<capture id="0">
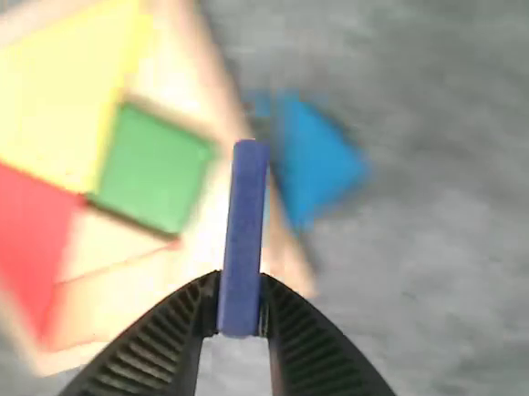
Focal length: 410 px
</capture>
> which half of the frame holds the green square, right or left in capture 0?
left
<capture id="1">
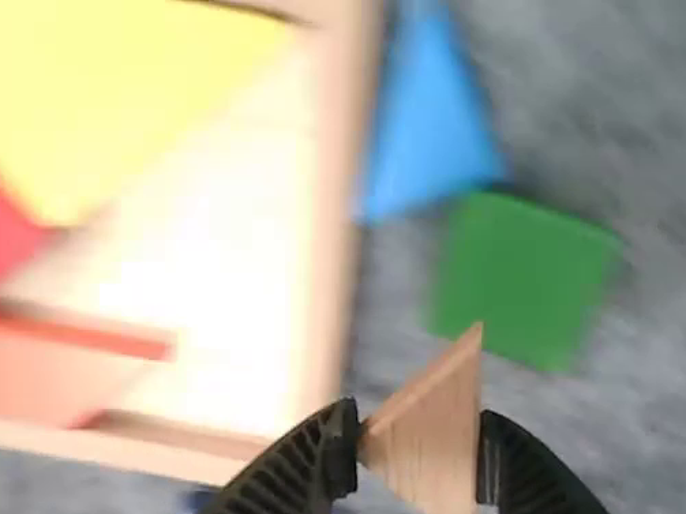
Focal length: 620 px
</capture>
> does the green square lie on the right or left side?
right
